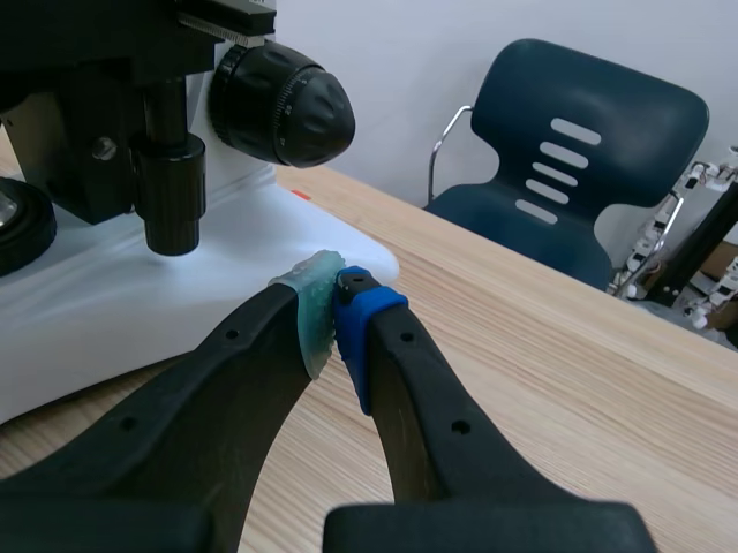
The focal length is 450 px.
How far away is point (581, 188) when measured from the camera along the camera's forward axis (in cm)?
102.3

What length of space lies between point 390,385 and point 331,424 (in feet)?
0.545

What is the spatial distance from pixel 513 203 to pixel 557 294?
31.44 inches

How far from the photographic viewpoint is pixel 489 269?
37.0 centimetres

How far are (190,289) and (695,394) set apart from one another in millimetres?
329

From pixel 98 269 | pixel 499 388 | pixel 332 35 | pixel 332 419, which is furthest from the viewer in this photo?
pixel 332 35

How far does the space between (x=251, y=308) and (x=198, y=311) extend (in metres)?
0.142

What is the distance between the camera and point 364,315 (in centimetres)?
9.0

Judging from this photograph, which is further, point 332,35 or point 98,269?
point 332,35

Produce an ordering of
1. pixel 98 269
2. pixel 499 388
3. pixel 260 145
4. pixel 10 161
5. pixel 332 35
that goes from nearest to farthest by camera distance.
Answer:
pixel 98 269 → pixel 260 145 → pixel 499 388 → pixel 10 161 → pixel 332 35

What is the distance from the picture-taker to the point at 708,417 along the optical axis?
290mm

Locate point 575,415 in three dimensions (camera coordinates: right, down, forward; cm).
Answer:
(12.0, 8.5, 26.9)

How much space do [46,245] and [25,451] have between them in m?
0.089

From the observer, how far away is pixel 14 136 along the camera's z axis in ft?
0.621

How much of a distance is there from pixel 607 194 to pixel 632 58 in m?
0.355

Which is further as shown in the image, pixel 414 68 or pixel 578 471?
pixel 414 68

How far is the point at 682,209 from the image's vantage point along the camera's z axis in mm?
1392

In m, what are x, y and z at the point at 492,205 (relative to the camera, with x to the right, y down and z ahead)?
(0.288, -0.169, 1.115)

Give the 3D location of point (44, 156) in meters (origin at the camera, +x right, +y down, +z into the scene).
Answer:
(-0.139, -0.049, 0.186)

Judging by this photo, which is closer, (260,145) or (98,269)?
(98,269)

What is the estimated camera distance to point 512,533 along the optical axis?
0.130 ft

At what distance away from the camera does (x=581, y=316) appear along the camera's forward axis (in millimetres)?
347

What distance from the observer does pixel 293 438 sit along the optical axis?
0.221 meters
